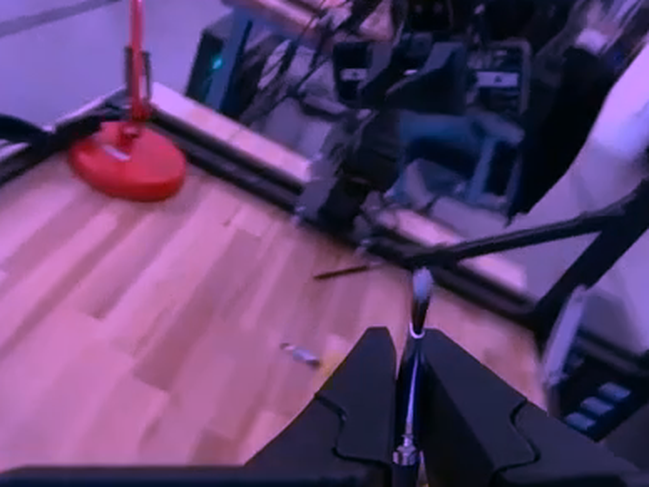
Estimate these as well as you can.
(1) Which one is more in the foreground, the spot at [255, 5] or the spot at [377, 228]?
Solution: Should be the spot at [377, 228].
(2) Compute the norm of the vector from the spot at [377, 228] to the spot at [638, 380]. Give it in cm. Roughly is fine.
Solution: Just about 49cm.
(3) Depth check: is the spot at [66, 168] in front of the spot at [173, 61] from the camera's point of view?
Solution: yes
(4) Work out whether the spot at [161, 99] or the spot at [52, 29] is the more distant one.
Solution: It's the spot at [52, 29].
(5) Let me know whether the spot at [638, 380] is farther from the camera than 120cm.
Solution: no
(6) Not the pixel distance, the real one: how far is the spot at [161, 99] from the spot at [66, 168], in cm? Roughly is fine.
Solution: 25cm or so.
